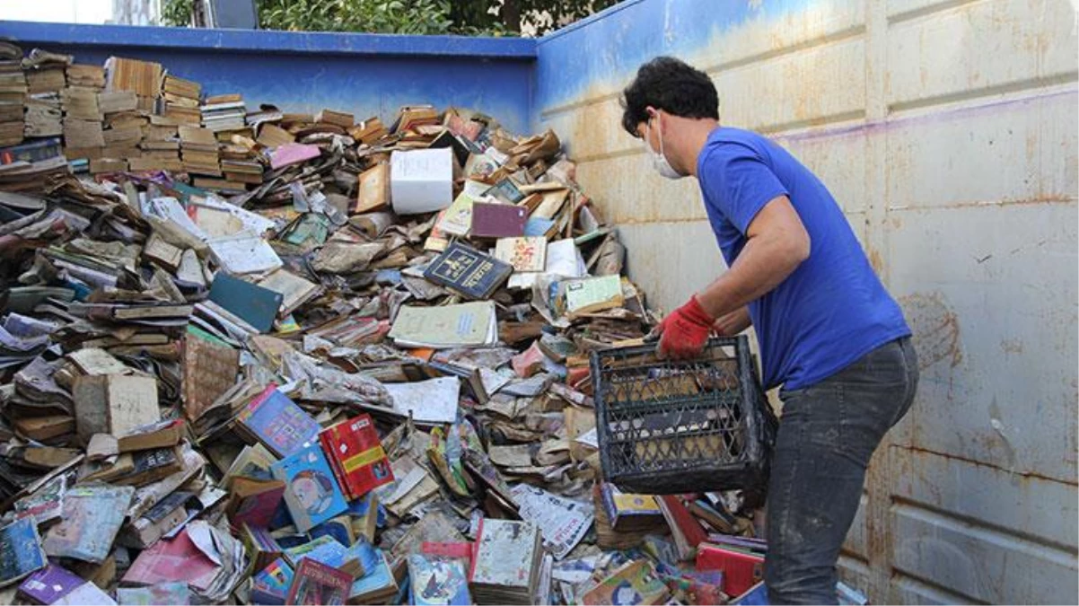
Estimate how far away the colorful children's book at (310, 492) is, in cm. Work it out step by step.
Endpoints: (291, 454), (324, 522)
Physical span ≈ 28.9 cm
Apparent span = √((324 − 291)² + (522 − 454)²) = 76 px
Focal length ≈ 1170 px
Distance = focal length × physical span / apparent span = 1170 × 28.9 / 76 = 444.9 cm
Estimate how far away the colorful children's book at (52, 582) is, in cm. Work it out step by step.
Endpoints: (18, 591), (85, 580)
Physical span ≈ 21.6 cm
Apparent span = √((85 − 18)² + (591 − 580)²) = 68 px
Distance = focal length × physical span / apparent span = 1170 × 21.6 / 68 = 371.6 cm
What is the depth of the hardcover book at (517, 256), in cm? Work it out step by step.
Endpoints: (493, 254), (546, 253)
Physical span ≈ 30.0 cm
Apparent span = √((546 − 493)² + (254 − 253)²) = 53 px
Distance = focal length × physical span / apparent span = 1170 × 30.0 / 53 = 662.3 cm
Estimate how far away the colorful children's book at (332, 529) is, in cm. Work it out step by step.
Endpoints: (308, 533), (353, 533)
Physical span ≈ 17.0 cm
Apparent span = 353 − 308 = 45 px
Distance = focal length × physical span / apparent span = 1170 × 17.0 / 45 = 442.0 cm
